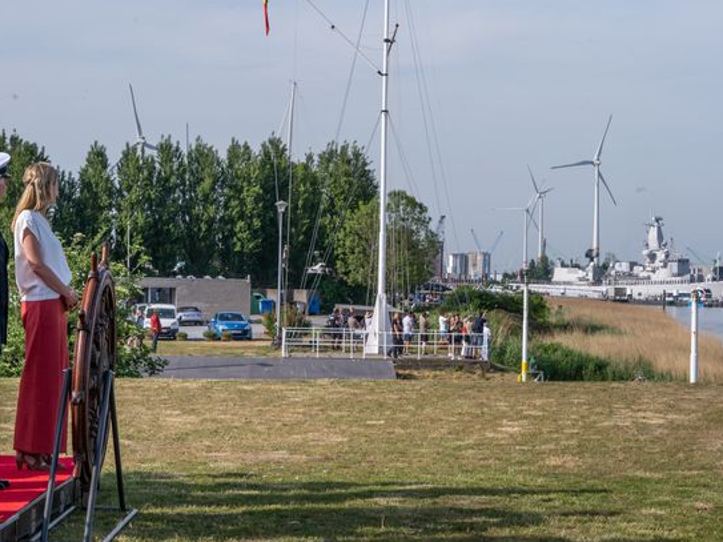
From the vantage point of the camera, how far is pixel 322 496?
8842 mm

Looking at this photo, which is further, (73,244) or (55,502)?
(73,244)

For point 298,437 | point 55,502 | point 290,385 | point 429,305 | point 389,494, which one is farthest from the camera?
point 429,305

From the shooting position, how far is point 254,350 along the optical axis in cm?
4954

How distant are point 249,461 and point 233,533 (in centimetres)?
333

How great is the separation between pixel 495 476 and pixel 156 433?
3.81 m

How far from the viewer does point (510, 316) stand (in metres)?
55.6

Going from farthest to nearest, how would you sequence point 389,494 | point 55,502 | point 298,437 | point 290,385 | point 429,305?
1. point 429,305
2. point 290,385
3. point 298,437
4. point 389,494
5. point 55,502

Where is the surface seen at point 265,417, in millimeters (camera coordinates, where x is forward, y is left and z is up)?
(13994, 1034, -1580)

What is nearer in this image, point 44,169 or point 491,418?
point 44,169

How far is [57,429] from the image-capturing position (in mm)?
6760

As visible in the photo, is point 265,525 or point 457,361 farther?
point 457,361

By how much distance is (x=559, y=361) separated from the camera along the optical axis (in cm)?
3801

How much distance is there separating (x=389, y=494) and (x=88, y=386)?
2.57 meters

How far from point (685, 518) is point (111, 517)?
3.57 metres

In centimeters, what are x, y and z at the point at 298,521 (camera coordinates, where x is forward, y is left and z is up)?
(784, 38, -151)

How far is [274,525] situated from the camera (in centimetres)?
768

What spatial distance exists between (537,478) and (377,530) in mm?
2791

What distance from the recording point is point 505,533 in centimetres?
760

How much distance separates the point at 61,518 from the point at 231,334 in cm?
5337

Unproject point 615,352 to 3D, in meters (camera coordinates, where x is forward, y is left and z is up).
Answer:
(38.17, -7.44, -2.38)

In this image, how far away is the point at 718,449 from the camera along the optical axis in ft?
39.4

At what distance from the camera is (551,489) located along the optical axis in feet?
30.9
